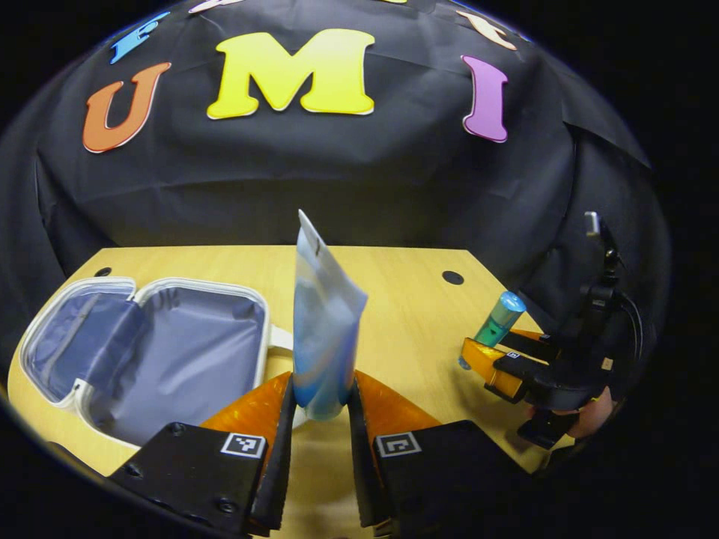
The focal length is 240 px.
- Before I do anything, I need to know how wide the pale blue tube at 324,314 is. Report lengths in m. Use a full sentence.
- The physical width of the pale blue tube at 324,314 comes out to 0.03 metres.
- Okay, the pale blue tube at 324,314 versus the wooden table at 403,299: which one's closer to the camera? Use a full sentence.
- Of the pale blue tube at 324,314 and the wooden table at 403,299, the one in front from the camera's view is the pale blue tube.
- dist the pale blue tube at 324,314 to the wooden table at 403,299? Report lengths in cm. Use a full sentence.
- A straight line from the pale blue tube at 324,314 to the wooden table at 403,299 would be 36 centimetres long.
